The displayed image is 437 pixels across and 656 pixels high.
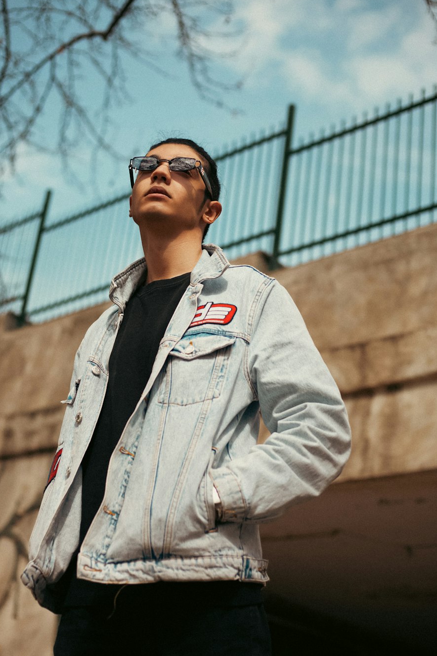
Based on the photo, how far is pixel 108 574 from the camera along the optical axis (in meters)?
1.53

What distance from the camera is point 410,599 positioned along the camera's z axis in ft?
18.6

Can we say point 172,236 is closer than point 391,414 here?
Yes

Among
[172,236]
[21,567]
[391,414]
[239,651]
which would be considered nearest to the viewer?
[239,651]

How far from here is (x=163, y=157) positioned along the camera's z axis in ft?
7.14

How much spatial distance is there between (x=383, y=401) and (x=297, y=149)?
2.32 metres

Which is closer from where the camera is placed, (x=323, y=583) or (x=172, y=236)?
(x=172, y=236)

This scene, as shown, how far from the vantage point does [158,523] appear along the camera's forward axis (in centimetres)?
151

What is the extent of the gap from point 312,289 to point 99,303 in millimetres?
1937

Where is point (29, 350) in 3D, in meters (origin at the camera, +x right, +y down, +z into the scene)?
(-1.51, 0.18, 6.24)

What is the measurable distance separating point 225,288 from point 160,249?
0.25 m

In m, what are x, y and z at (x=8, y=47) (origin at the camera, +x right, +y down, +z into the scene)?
(-1.21, -1.62, 4.54)

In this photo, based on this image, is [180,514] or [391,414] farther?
[391,414]

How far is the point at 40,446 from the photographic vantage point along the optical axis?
18.3 ft

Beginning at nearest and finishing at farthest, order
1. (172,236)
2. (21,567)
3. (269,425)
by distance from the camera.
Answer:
1. (269,425)
2. (172,236)
3. (21,567)

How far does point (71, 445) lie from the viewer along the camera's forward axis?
6.12 ft

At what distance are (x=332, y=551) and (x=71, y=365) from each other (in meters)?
2.28

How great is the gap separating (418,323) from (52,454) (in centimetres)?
279

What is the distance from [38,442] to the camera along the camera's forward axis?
5612mm

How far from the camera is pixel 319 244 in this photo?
16.7 ft

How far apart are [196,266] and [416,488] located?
250cm

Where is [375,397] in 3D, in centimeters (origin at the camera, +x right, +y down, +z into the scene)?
(82, 36, 407)

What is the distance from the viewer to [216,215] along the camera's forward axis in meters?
2.25
